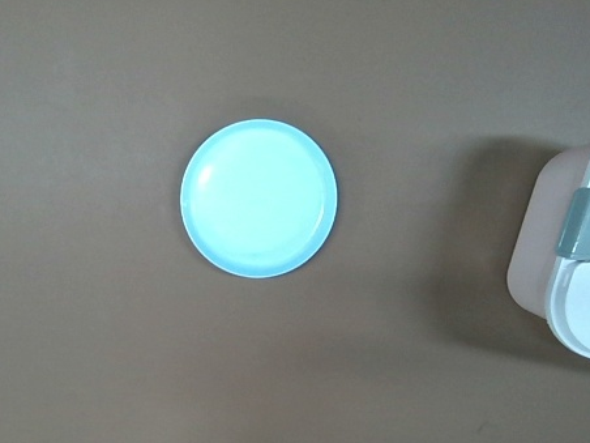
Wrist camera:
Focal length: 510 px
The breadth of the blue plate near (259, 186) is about 18.6 centimetres.
